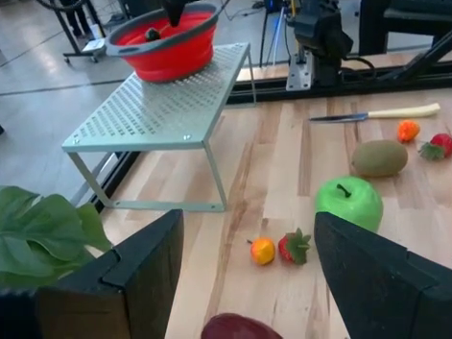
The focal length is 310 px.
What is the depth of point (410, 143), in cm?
47.8
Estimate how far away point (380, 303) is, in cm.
7.0
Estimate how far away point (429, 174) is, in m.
0.42
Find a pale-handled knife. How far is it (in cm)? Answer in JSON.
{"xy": [422, 111], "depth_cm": 51.5}
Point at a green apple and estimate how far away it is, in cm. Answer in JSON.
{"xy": [347, 195], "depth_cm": 34.9}
